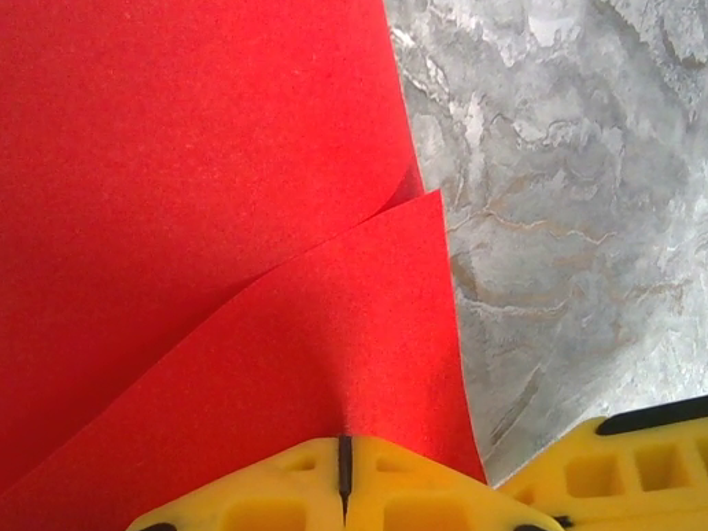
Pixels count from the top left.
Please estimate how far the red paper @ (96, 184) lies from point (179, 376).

2.7cm

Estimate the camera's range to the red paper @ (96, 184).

6.0cm

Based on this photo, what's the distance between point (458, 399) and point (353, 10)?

7.8cm

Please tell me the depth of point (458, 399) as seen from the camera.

11.5cm

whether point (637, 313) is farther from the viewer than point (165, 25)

yes

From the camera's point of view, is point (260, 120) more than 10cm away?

no

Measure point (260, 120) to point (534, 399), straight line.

10.5cm

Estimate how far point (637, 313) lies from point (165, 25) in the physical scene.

16.6cm

